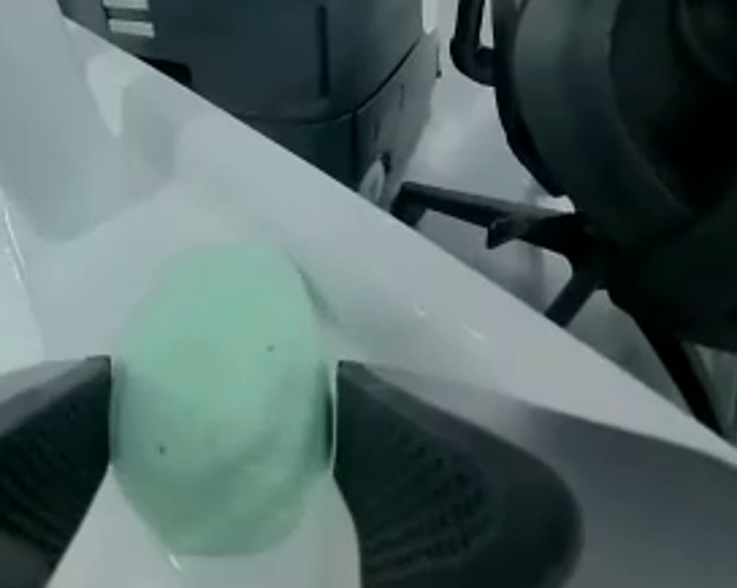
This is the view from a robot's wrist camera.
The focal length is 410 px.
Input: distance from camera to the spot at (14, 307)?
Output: 12.8 cm.
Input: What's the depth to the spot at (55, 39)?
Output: 8.6 cm.
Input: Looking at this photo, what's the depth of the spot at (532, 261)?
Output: 74.6 cm.
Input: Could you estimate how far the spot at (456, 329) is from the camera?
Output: 12.3 cm.
